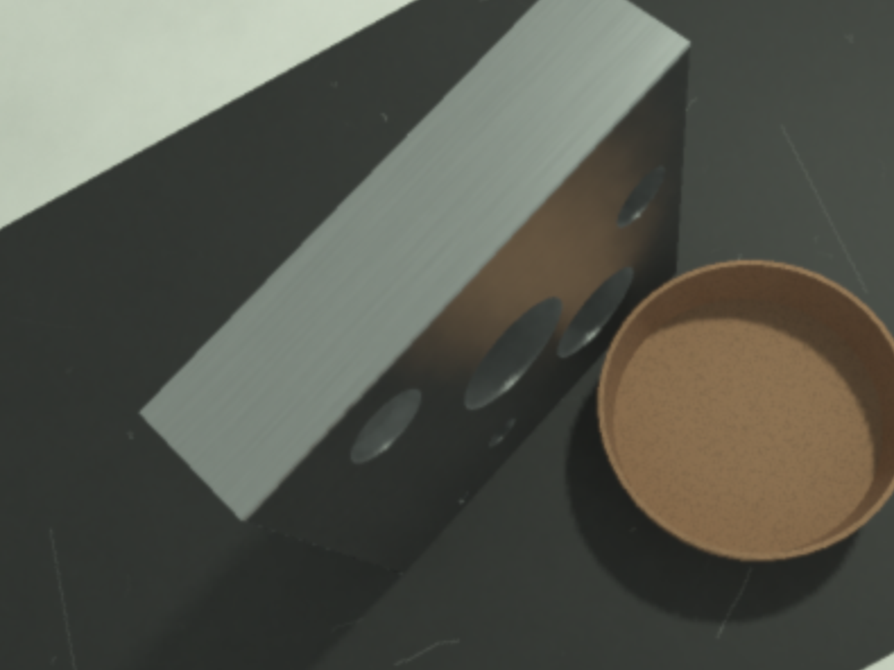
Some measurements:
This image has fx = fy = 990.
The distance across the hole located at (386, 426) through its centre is 2.2 cm.
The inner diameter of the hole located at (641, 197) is 1.9 cm.
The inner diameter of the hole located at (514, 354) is 3.8 cm.
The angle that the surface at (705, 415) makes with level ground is 0°.
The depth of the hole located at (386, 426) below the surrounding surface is 0.5 cm.
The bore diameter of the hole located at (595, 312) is 3.4 cm.
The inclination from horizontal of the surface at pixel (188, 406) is 0°.
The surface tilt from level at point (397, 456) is 89°.
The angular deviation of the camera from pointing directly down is 21°.
